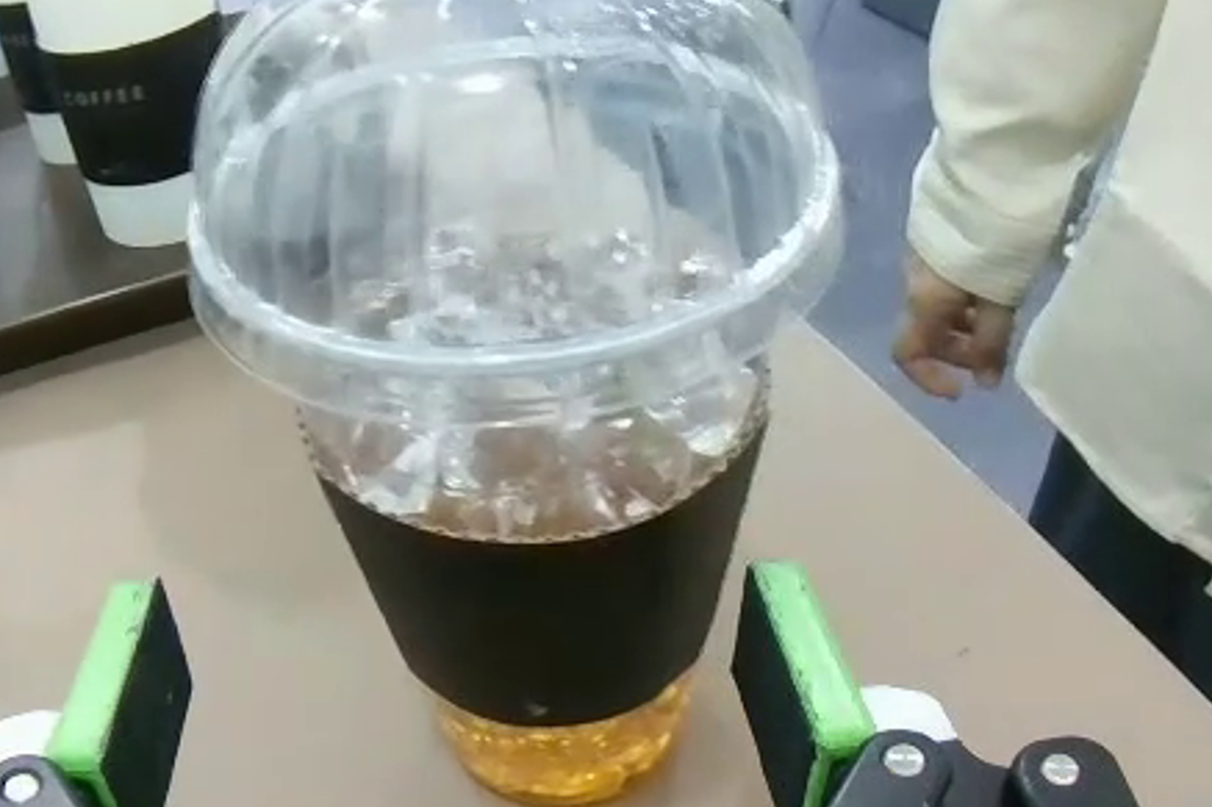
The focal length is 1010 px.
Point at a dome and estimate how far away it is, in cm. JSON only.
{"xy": [517, 173], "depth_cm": 10.9}
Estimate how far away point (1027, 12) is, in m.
0.380
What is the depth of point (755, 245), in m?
0.116
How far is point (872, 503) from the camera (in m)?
0.277
